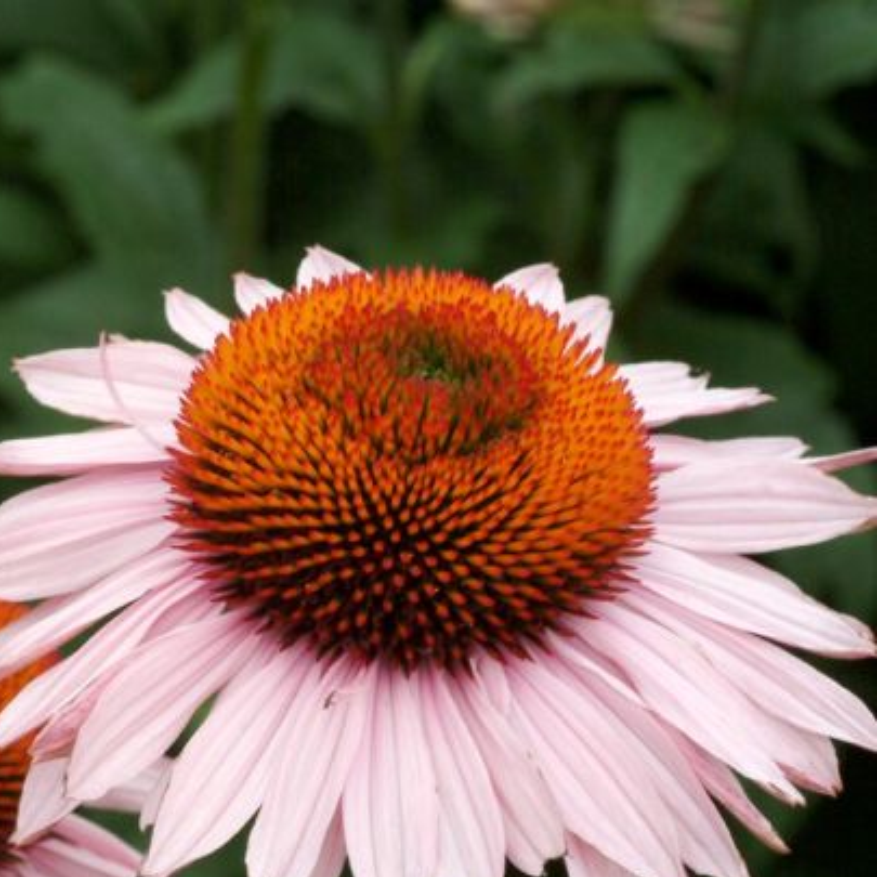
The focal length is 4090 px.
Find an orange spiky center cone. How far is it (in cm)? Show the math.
Position in the image: (408, 470)
Opposite edges: (174, 453), (650, 488)
Apparent span = √((650 - 174)² + (488 - 453)²) = 477 px
Physical span ≈ 3.7 cm
Distance from the camera = focal length × physical span / apparent span = 4090 × 3.7 / 477 = 31.7 cm
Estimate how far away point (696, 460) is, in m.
0.337
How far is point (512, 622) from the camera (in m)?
0.319
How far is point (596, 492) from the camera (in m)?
0.318
